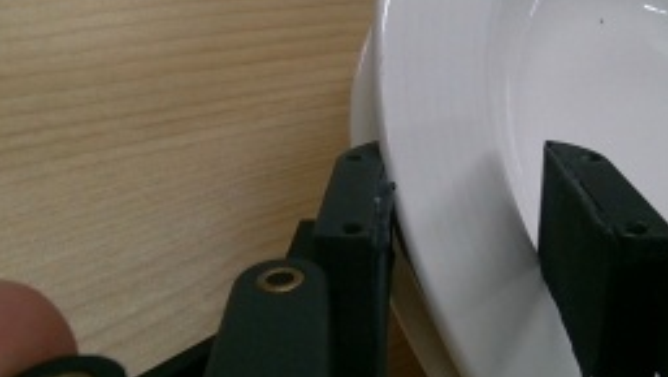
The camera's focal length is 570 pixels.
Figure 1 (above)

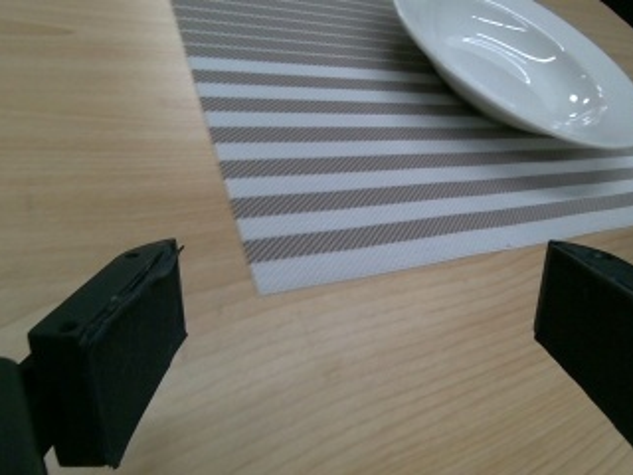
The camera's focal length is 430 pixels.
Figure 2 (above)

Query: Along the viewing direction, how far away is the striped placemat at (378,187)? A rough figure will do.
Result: 23 centimeters, roughly.
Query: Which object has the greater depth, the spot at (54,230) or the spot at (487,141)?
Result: My answer is the spot at (487,141).
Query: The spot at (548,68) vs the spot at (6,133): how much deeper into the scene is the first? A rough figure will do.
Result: Roughly 18 centimeters.
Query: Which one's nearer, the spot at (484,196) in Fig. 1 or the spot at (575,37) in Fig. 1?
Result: Should be the spot at (484,196) in Fig. 1.
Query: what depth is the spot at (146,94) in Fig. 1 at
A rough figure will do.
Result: 16 centimeters.
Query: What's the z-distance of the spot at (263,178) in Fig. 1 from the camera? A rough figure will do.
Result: 16 centimeters.
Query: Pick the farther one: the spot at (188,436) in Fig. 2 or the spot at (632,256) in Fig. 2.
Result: I think the spot at (632,256) in Fig. 2.
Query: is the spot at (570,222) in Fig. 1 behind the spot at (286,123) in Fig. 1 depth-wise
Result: Nope
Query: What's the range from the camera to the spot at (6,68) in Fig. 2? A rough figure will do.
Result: It's roughly 19 centimeters from the lens.
